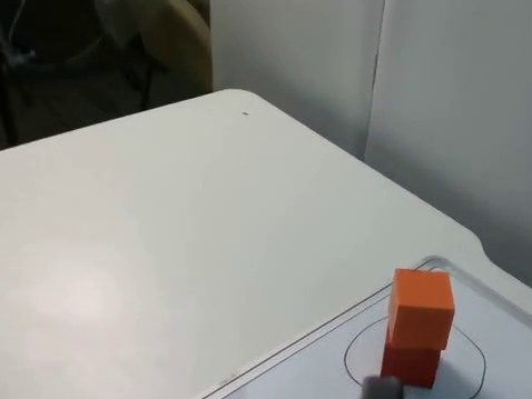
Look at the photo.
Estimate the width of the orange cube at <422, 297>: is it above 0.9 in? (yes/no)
yes
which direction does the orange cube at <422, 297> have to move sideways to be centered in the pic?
left
